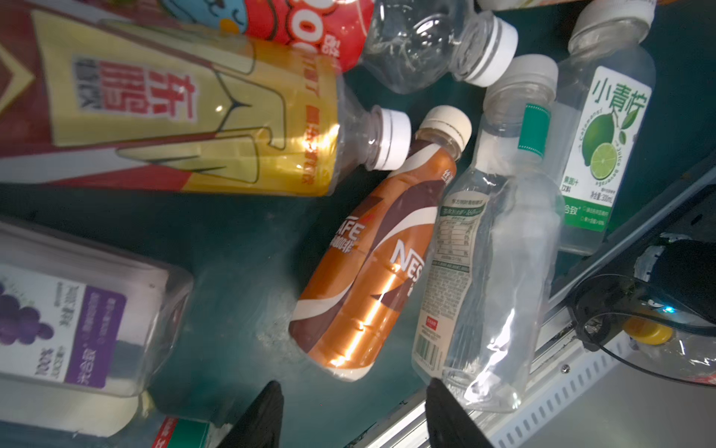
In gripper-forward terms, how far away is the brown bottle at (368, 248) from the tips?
6.7 cm.

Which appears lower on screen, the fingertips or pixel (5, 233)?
The fingertips.

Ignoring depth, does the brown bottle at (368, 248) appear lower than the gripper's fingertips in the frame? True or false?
False.

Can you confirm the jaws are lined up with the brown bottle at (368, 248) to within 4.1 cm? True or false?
True.

